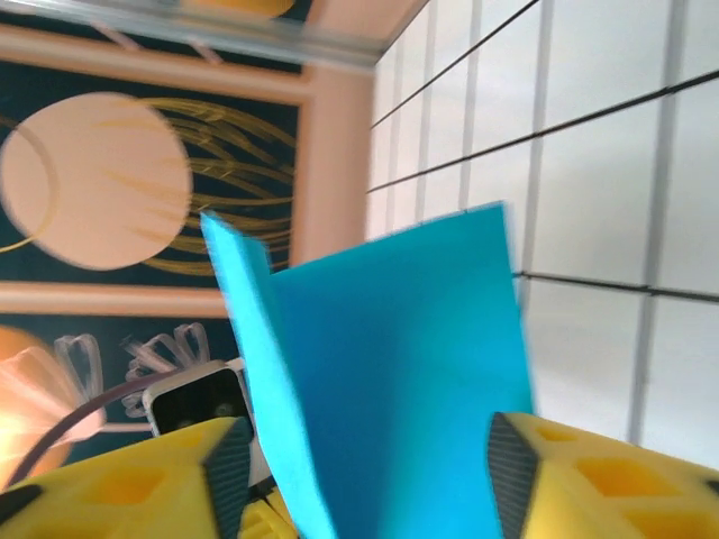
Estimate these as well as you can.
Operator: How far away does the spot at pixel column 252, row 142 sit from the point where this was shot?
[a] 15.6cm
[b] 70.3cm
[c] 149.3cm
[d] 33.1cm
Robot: b
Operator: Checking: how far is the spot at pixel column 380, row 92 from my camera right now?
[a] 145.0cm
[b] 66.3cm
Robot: b
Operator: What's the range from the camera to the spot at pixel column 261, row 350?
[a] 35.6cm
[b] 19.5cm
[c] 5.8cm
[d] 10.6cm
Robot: d
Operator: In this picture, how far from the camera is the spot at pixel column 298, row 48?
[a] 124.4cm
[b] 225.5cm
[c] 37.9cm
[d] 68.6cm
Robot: d
